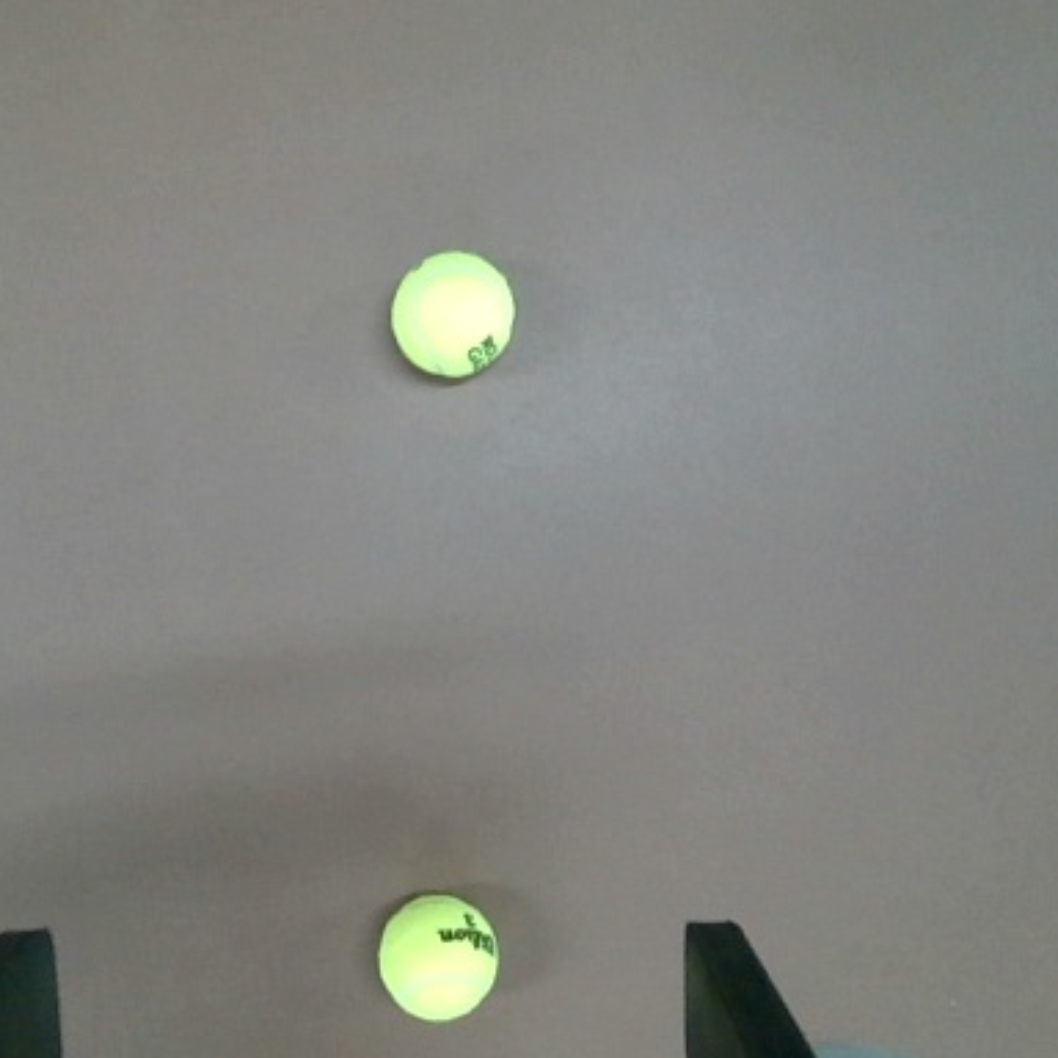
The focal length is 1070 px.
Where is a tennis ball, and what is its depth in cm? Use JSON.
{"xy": [439, 943], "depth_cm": 58.0}
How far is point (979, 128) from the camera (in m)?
0.61
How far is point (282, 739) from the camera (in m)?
0.64
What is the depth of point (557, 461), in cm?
62.6
